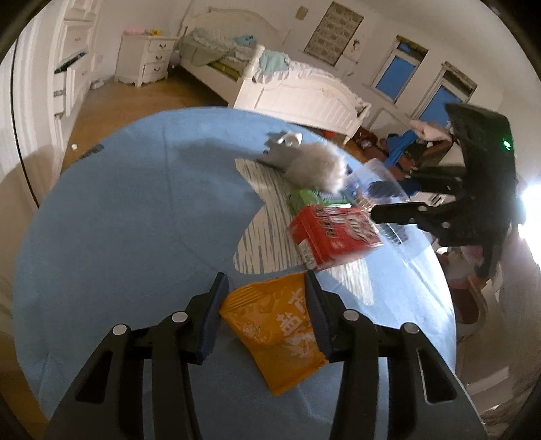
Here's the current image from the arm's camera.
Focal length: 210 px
Now determine: point [214, 134] or point [244, 234], which is farther from the camera? Reply in plain English. Point [214, 134] sits farther back.
What depth would a depth sensor at the camera report for point [110, 122]? Reply in plain English. Maybe 1027mm.
Which one is farther, camera-wise: point [428, 250] or point [148, 69]? Reply in plain English. I'd go with point [148, 69].
what is distance of point [342, 68] to the camera
Reply in plain English. About 2866mm from the camera.
Camera-to-point [137, 144] range? Reply in plain English. Depth: 173mm.
